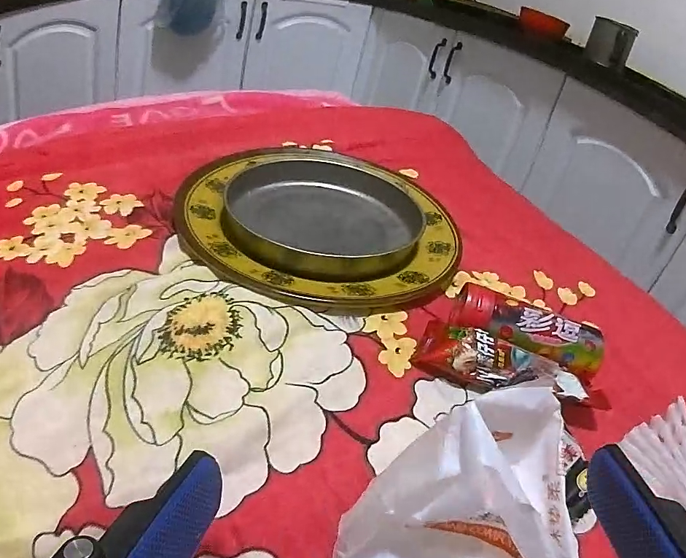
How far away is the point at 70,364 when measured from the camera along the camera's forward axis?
171mm

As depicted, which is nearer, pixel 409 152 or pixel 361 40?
pixel 409 152

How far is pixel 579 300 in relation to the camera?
11.60 inches

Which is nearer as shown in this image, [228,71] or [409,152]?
[409,152]

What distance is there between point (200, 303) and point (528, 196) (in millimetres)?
914

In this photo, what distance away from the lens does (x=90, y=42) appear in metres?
1.019

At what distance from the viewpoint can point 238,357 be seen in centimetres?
19.6

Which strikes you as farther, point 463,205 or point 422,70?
point 422,70

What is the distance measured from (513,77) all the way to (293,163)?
82.2 centimetres

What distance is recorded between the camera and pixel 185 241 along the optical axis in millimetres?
249

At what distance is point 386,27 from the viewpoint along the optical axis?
131.6cm

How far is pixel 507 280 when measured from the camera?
0.969 feet

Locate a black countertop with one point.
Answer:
[654,88]

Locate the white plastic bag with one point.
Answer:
[472, 527]

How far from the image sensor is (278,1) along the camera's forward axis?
1.215m

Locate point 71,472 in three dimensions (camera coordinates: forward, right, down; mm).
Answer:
(135, -105, 67)

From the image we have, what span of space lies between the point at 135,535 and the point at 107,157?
33.4 centimetres

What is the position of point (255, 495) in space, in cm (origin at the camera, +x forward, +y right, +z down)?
(15.1, -3.4, 7.9)

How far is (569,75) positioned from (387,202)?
2.430ft
